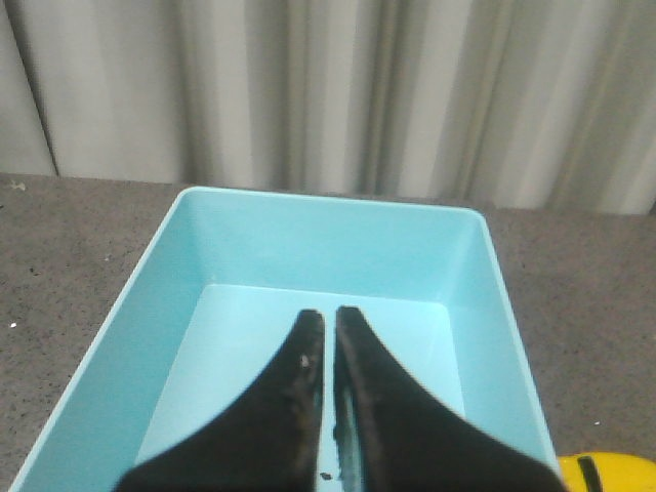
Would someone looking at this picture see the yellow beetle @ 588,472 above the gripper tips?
no
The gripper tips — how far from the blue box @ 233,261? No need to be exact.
about 33 cm
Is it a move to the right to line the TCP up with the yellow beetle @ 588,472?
yes
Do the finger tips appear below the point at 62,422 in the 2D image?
no
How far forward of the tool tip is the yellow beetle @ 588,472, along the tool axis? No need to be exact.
about 13 cm
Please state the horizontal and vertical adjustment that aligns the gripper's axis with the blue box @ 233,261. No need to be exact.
8 cm to the left; 11 cm down
